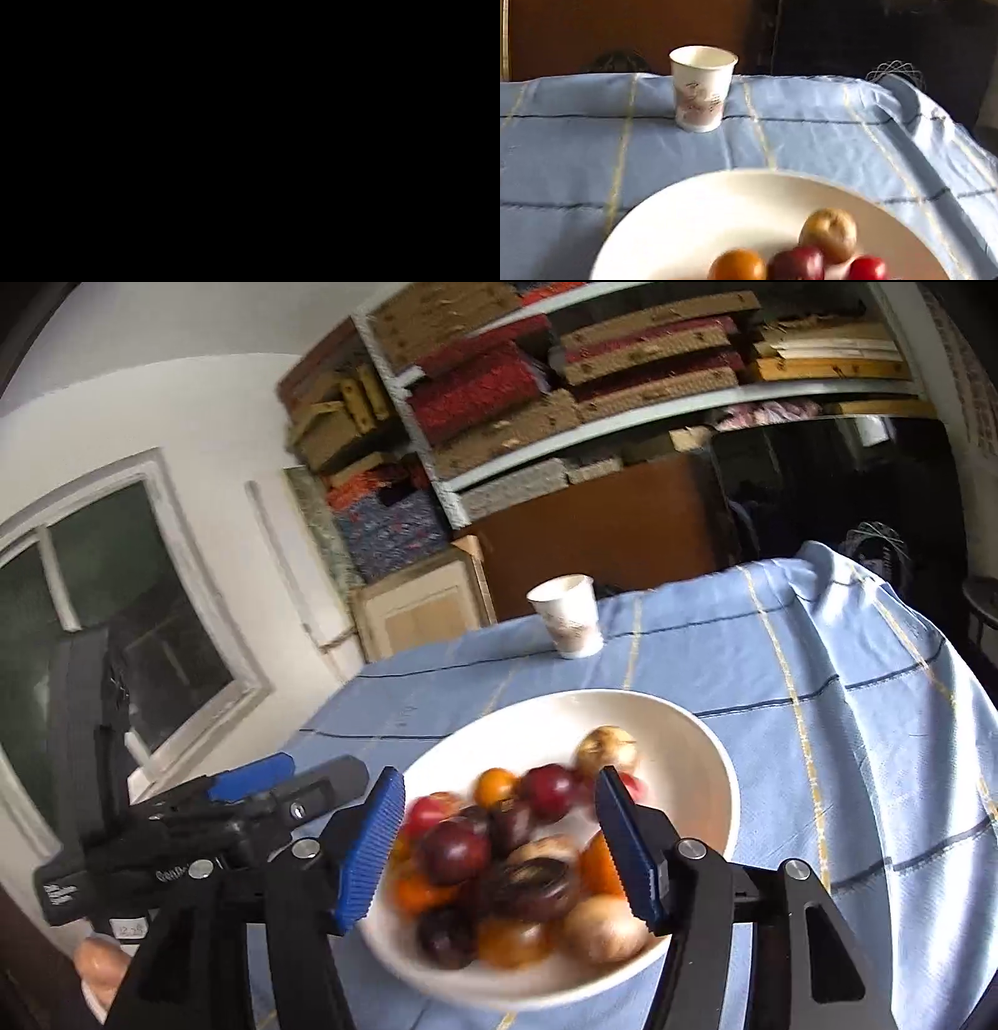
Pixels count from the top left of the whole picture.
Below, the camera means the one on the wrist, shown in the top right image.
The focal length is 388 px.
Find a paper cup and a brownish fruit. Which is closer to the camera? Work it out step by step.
Paper cup: pixel (702, 87), depth ≈ 40.7 cm
Brownish fruit: pixel (828, 234), depth ≈ 26.7 cm
Compare the depths: 26.7 < 40.7
Answer: brownish fruit
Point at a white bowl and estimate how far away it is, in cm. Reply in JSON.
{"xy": [661, 229], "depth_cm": 27.9}
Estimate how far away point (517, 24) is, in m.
1.042
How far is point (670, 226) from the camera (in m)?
0.284
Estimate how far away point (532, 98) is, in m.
0.468
